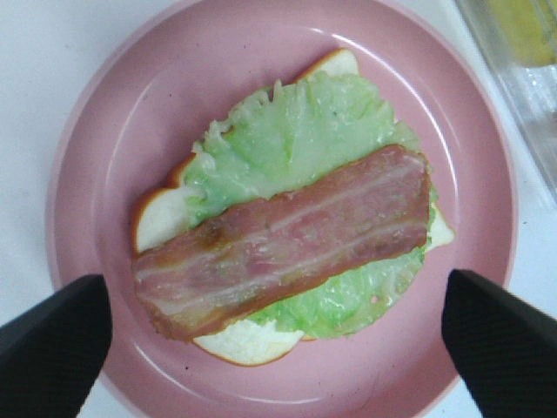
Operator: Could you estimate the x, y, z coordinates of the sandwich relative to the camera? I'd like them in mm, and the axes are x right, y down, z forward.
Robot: 9, 13, 181
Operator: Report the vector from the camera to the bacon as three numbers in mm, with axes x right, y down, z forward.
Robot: -6, 26, 179
